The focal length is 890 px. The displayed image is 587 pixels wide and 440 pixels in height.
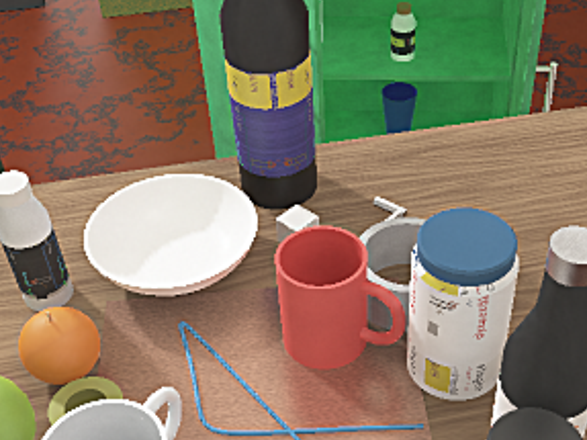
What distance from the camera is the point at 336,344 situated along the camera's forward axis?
2.269ft

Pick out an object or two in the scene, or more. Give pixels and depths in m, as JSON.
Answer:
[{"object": "mug", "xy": [332, 312], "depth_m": 0.667}, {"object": "bottle", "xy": [266, 56], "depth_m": 0.758}]

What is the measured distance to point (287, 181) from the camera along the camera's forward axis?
2.773ft

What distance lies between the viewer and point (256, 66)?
76.5cm

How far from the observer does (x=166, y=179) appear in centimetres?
85.1

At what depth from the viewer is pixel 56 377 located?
687mm

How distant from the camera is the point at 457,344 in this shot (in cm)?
62.8

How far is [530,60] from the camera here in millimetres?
1408
